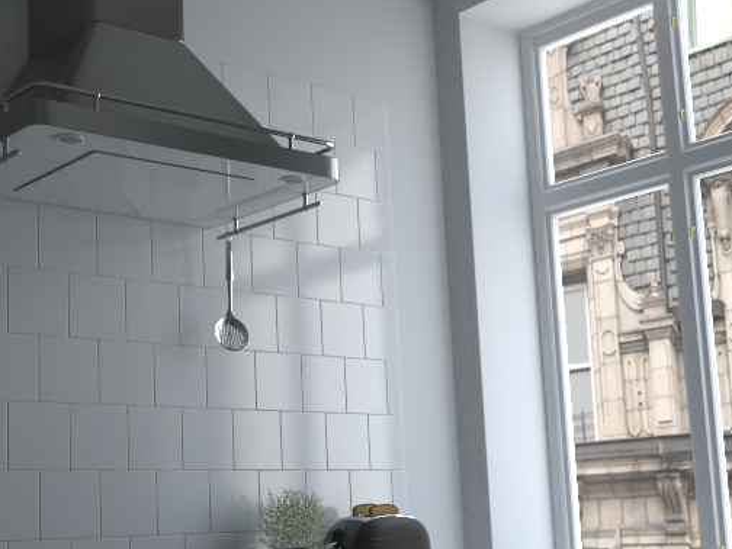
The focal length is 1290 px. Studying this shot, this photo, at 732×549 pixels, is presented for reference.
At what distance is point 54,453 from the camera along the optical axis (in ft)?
10.3

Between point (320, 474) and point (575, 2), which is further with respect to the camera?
point (575, 2)

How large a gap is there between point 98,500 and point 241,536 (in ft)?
1.49

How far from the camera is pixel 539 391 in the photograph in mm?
4256

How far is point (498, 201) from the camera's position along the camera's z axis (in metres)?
4.29

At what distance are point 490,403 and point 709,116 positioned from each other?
110 cm

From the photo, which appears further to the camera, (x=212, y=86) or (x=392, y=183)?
(x=392, y=183)

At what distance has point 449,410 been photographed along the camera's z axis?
13.4ft

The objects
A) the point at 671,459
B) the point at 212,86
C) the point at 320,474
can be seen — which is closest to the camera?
the point at 212,86

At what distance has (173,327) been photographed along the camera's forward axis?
3436 mm

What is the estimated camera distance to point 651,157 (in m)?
4.08

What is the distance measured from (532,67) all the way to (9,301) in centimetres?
212

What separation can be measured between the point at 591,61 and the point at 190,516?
204cm

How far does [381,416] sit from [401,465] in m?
0.17

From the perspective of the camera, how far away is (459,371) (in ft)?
13.5

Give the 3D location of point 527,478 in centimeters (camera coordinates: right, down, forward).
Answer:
(52, 66, 414)

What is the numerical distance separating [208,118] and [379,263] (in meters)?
1.18

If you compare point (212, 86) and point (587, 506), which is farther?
point (587, 506)

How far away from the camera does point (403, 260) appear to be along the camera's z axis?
160 inches

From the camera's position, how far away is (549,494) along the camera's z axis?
420 cm

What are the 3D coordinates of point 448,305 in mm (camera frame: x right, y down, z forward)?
(264, 101, 4166)

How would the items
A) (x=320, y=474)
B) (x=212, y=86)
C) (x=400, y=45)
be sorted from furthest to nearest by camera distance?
(x=400, y=45)
(x=320, y=474)
(x=212, y=86)

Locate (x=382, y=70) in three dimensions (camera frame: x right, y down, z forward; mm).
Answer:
(52, -653, 4160)
